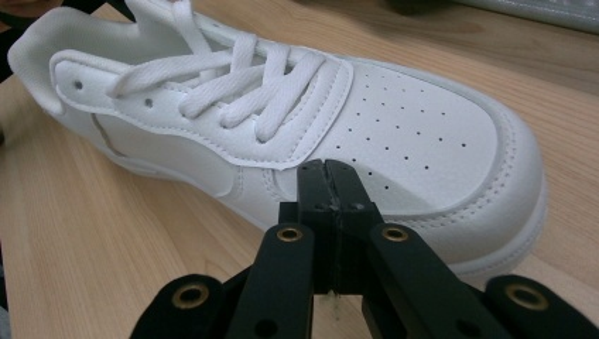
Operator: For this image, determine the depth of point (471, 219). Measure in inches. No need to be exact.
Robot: about 4 inches
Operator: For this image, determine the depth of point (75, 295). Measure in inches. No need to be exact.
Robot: about 8 inches
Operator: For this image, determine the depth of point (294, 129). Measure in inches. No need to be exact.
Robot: about 5 inches
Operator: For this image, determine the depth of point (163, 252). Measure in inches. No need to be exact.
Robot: about 7 inches
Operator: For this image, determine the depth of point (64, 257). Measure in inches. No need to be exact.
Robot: about 8 inches
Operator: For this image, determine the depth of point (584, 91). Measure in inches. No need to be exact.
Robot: about 6 inches
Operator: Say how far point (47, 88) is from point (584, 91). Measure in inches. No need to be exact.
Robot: about 11 inches
